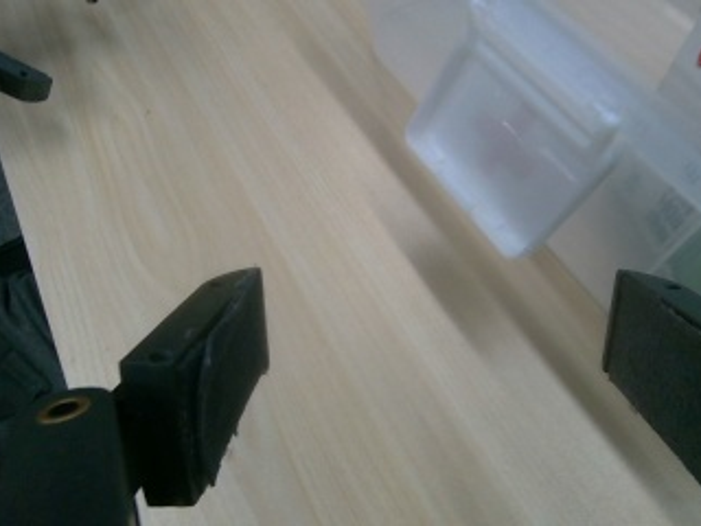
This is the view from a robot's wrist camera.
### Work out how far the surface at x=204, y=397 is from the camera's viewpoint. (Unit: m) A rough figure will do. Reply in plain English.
The surface at x=204, y=397 has a depth from the camera of 0.07 metres.

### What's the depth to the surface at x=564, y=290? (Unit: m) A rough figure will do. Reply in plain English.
The surface at x=564, y=290 has a depth from the camera of 0.20 metres.

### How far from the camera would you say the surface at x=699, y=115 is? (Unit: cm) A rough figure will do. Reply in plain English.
The camera sees the surface at x=699, y=115 at a depth of 15 centimetres.

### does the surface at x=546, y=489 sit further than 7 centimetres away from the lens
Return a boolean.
True

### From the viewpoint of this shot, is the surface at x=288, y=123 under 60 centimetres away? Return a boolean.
True

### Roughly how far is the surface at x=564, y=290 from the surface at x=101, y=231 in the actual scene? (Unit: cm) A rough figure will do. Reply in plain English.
Between the surface at x=564, y=290 and the surface at x=101, y=231, the distance is 23 centimetres.

